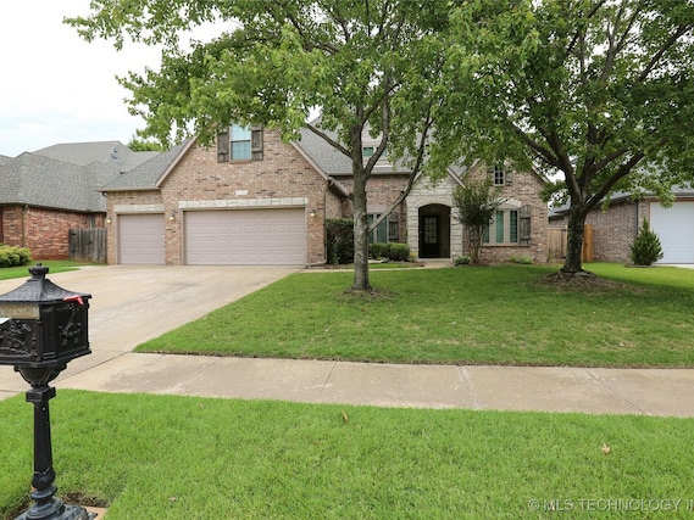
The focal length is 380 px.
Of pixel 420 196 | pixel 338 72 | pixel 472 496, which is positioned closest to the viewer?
pixel 472 496

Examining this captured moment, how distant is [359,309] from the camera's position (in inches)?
281

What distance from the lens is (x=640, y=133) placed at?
6.98 m

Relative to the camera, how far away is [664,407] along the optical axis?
3.24 metres

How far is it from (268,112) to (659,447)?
24.7ft

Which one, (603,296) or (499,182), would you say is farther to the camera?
(499,182)

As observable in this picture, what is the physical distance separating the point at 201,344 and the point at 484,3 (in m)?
6.82

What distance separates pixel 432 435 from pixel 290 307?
5.01 metres

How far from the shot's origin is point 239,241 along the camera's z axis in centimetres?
1627

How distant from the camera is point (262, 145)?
15675 mm

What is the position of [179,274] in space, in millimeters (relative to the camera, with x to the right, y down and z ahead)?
(-5720, 502, 13207)

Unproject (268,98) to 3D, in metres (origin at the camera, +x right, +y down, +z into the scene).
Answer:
(-1.54, -3.22, 7.56)

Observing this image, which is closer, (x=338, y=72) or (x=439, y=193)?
(x=338, y=72)

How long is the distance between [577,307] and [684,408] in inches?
166

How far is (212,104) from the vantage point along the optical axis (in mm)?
6669

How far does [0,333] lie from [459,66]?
572 cm

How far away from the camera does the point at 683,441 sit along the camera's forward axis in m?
2.55

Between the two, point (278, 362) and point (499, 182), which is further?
point (499, 182)

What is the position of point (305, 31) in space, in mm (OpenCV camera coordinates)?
(-882, -4944, 8180)

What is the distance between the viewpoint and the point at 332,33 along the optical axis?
8322 mm

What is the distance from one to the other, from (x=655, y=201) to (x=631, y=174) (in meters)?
7.74

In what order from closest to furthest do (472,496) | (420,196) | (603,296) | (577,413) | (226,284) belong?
(472,496), (577,413), (603,296), (226,284), (420,196)

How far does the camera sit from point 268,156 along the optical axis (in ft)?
51.4
